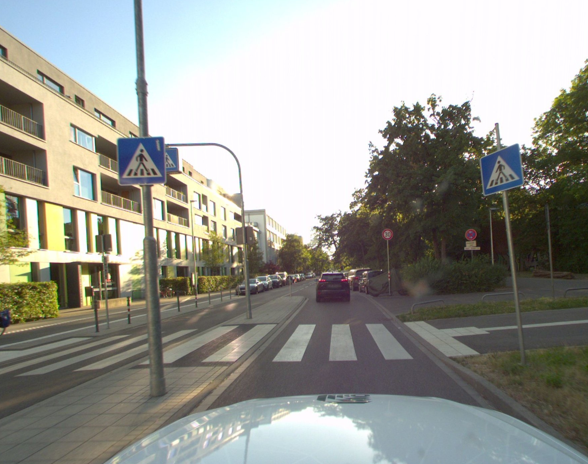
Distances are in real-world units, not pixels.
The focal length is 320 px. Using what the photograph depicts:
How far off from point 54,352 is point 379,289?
1415cm

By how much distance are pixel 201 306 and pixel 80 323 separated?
6.32m

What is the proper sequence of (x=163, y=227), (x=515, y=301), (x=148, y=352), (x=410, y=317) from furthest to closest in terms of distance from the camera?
(x=163, y=227), (x=515, y=301), (x=410, y=317), (x=148, y=352)

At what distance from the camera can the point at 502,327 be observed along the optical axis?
697 centimetres

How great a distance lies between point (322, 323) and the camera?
951cm

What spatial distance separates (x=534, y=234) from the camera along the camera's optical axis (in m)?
26.2

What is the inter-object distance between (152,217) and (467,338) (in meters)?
32.6

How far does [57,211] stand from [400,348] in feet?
80.7

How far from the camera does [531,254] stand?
33.5 metres

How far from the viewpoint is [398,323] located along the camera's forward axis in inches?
357

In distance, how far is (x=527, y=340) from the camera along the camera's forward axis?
560 centimetres

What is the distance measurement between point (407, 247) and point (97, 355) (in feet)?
79.9

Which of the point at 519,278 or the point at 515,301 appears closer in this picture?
the point at 515,301

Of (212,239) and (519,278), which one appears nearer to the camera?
(519,278)

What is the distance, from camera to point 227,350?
6525 mm

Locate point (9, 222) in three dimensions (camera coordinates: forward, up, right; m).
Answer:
(17.19, 0.28, -12.90)

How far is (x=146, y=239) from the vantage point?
111 feet

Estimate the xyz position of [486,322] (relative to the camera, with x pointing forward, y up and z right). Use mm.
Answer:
(7662, -2333, 5057)

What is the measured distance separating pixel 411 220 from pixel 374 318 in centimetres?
1409

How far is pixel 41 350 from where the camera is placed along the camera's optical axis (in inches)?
348

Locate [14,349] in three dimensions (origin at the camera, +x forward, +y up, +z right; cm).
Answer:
(927, -309, -719)

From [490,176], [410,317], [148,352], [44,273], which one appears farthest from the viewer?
[44,273]

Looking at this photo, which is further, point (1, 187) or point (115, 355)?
point (1, 187)
